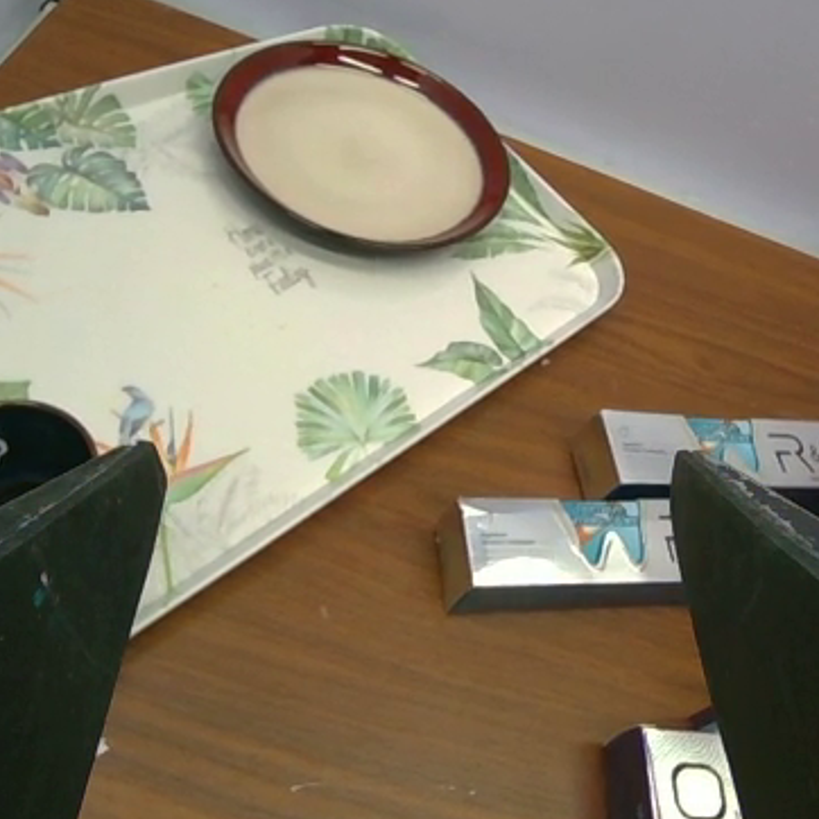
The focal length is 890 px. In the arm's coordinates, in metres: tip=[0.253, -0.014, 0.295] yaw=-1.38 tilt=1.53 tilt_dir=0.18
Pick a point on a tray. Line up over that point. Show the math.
Tray: pixel (64, 249)
Going straight down, the gripper lands at: (224, 808)
Gap right in the image: about -0.133 m
Gap up in the image: about 0.267 m
Image right, in the arm's axes = (cos(yaw), sin(yaw)) = (cos(-1.38), sin(-1.38)) = (0.190, -0.982)
Image up, in the arm's axes = (-sin(yaw), cos(yaw)) = (0.982, 0.190)
Move = gap right * image right + gap up * image up = -0.133 * (0.190, -0.982) + 0.267 * (0.982, 0.190) = (0.237, 0.181) m
Goal = tip + move = (0.253, -0.014) + (0.237, 0.181) = (0.490, 0.167) m
Distance to move = sqrt(0.237^2 + 0.181^2) = 0.298 m
Already lined up (within 0.02 m)? 0.298 >= 0.02, so no
